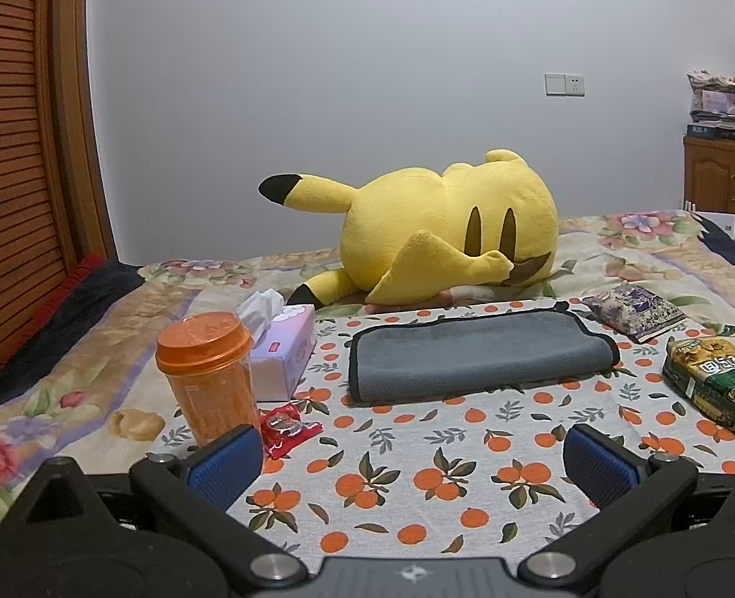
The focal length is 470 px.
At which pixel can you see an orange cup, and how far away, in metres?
[210,379], 0.343 metres

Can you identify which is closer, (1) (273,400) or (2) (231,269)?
(1) (273,400)

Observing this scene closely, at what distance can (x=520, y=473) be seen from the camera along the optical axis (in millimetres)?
353

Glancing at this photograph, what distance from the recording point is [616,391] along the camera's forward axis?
1.444 feet

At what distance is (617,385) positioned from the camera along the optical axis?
450mm

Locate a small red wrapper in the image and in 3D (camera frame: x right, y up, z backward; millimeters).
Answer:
(286,430), at (-80, -125, -434)

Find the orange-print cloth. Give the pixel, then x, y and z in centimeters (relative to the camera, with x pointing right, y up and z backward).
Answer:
[444, 488], at (6.0, -15.2, -35.2)

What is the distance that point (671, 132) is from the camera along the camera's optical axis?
165.8cm

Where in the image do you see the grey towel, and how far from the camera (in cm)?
(476, 360), 51.0 cm

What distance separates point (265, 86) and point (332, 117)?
30.1 centimetres

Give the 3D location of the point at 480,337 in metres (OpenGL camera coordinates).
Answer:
(0.142, -0.049, -0.581)

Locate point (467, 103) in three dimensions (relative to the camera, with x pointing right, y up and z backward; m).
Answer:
(0.375, 0.769, -1.692)

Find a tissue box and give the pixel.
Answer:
(283, 357)

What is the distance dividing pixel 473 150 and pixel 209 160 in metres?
1.06

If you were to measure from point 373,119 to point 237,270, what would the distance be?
96.9 centimetres

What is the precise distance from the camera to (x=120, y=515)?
88mm

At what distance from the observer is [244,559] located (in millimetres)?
62

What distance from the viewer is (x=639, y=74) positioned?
5.203 feet

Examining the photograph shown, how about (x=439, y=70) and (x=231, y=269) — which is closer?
(x=231, y=269)

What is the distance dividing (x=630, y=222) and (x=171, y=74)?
1.77m

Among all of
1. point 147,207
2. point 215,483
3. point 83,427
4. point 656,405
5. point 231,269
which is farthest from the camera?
point 147,207

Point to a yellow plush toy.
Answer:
(444, 235)

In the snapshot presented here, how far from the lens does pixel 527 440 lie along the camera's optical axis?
39.1 centimetres
